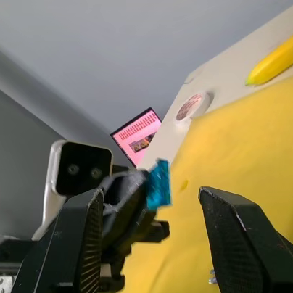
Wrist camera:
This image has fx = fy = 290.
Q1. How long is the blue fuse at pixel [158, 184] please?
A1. 2.1 cm

